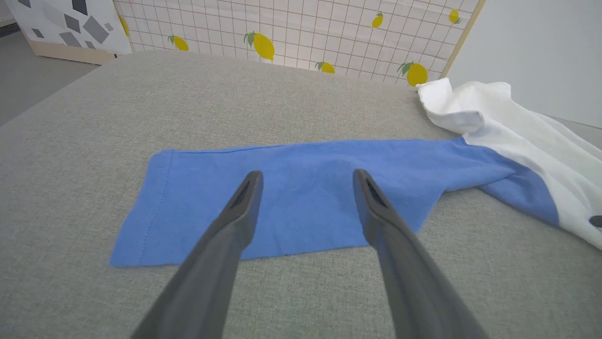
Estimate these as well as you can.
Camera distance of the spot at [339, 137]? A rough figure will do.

26 centimeters

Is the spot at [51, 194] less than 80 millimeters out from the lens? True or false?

false

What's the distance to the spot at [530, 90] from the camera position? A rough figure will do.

98 centimeters

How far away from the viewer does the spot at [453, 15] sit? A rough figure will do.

72 centimeters

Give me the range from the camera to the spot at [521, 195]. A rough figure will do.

21 centimeters

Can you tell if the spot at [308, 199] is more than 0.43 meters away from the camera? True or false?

false

